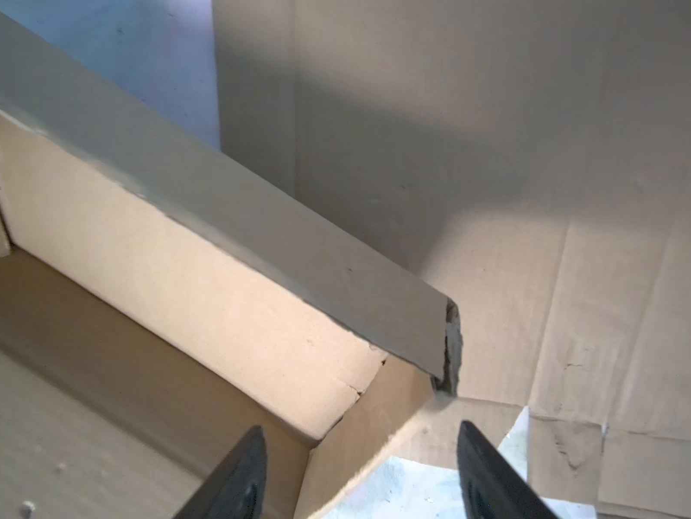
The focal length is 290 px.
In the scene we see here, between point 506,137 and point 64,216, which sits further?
point 64,216

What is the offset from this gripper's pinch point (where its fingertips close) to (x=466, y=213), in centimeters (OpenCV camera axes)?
(6.8, -7.9, 7.8)

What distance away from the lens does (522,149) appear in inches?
6.26

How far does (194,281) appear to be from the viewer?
185 millimetres

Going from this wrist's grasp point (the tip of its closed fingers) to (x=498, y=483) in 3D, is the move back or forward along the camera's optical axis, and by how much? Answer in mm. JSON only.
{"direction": "back", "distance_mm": 28}

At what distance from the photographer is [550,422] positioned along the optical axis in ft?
0.605

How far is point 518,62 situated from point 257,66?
14.4 cm

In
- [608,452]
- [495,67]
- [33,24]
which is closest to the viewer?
[495,67]

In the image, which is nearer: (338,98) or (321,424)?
(338,98)

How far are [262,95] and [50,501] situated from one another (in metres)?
0.239

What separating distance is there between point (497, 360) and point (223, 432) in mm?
185

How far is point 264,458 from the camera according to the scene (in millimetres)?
88

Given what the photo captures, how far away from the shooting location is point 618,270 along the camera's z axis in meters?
0.160

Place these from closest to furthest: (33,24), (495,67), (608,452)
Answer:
(495,67) → (608,452) → (33,24)

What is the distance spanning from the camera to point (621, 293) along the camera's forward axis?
0.533 feet

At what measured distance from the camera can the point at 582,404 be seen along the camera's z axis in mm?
178

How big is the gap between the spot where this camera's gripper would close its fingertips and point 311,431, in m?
0.132

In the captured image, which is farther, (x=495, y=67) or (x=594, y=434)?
(x=594, y=434)

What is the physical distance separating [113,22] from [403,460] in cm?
33.4

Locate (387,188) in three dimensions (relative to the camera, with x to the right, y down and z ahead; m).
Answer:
(0.026, -0.039, 0.176)

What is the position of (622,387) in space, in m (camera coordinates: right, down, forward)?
(0.173, 0.074, 0.172)

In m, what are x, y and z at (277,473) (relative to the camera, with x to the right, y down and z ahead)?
(-0.045, 0.133, 0.190)

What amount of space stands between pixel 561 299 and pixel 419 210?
98 millimetres

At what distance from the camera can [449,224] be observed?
0.173 m

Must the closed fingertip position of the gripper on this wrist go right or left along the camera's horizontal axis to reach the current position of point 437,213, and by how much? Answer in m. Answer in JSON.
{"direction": "right", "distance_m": 0.052}

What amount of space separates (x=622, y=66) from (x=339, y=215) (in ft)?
0.528

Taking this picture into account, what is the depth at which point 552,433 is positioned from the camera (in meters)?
0.185
